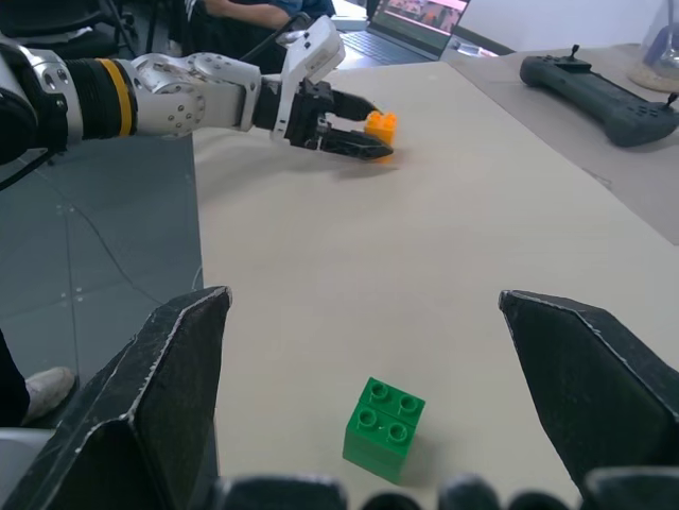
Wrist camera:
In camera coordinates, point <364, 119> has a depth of 44.5 centimeters.
